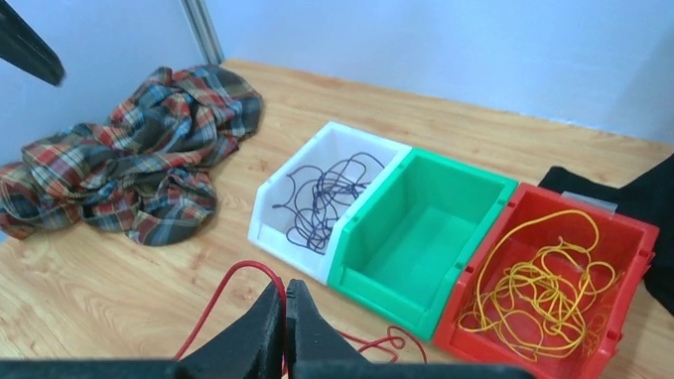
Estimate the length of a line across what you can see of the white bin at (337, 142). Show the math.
Physical size ≈ 18.5 cm
Edge pixels: (279, 257), (359, 130)
Size in the image = √((359 − 279)² + (257 − 130)²) = 150 px
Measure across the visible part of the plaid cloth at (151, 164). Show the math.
Physical size ≈ 39.1 cm
Edge pixels: (42, 228), (261, 101)
Size in the image = √((261 − 42)² + (228 − 101)²) = 253 px
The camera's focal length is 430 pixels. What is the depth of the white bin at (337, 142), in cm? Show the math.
Depth = focal length × physical size ÷ size in the image = 430 × 18.5 ÷ 150 = 53.0 cm
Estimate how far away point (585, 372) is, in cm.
32.0
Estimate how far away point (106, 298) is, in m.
0.54
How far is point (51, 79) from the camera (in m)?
0.14
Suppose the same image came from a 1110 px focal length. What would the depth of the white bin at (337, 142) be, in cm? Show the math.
Depth = focal length × physical size ÷ size in the image = 1110 × 18.5 ÷ 150 = 136.9 cm
